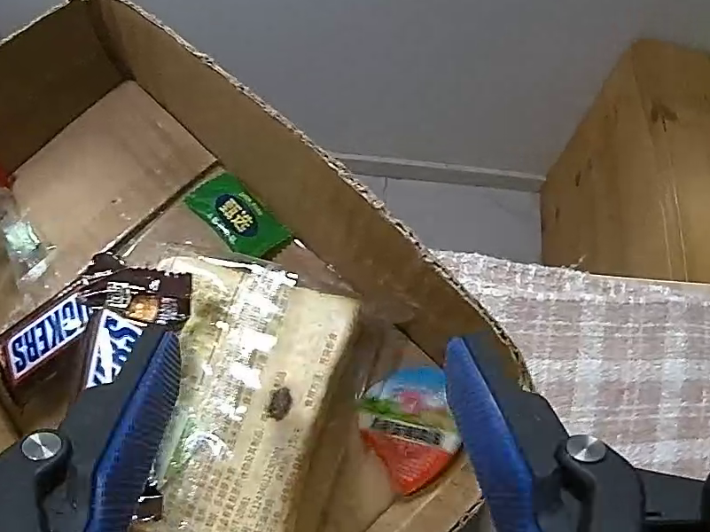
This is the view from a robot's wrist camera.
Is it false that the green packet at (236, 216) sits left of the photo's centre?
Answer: no
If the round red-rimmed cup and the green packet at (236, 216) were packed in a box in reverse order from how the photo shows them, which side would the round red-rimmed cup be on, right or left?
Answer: left
